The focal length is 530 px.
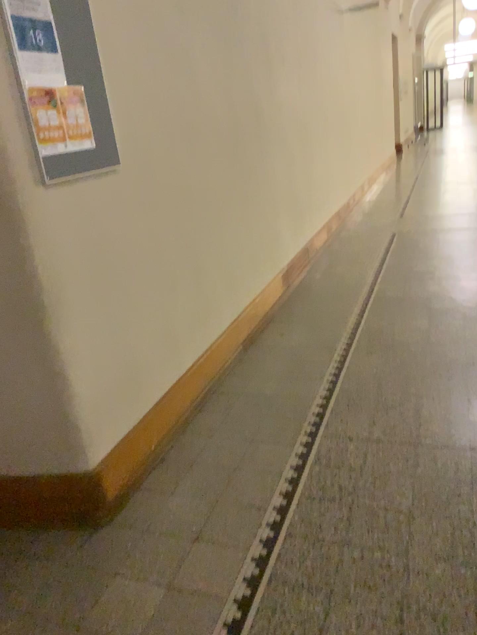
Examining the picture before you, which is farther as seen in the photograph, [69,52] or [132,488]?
[132,488]

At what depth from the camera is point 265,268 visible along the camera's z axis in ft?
12.7

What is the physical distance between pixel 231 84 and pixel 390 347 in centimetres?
186

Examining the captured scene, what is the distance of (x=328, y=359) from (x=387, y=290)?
1.30 metres

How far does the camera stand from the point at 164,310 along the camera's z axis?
95.8 inches

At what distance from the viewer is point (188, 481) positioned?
7.14ft

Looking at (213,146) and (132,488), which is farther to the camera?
(213,146)

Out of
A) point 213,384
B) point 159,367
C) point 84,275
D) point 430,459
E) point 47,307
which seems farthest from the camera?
point 213,384

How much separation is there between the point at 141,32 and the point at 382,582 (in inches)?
88.8

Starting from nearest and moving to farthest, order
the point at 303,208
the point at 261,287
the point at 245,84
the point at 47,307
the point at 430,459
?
the point at 47,307 < the point at 430,459 < the point at 245,84 < the point at 261,287 < the point at 303,208

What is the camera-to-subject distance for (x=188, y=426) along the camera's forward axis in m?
2.59

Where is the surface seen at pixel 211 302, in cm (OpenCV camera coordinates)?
(-15, -4, 297)

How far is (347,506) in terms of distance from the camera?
6.34 ft

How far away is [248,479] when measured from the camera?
2150 millimetres

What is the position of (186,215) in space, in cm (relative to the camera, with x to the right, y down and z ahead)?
(-26, -48, 266)

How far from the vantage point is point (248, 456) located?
230 cm

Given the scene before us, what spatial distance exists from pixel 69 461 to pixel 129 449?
0.27m

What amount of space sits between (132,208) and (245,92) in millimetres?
1668

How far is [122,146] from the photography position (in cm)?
210

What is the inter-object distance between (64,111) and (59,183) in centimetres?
24

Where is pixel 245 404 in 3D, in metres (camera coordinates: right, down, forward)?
(0.04, 0.49, 2.74)

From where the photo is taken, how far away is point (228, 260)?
126 inches

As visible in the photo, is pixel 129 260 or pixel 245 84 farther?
pixel 245 84
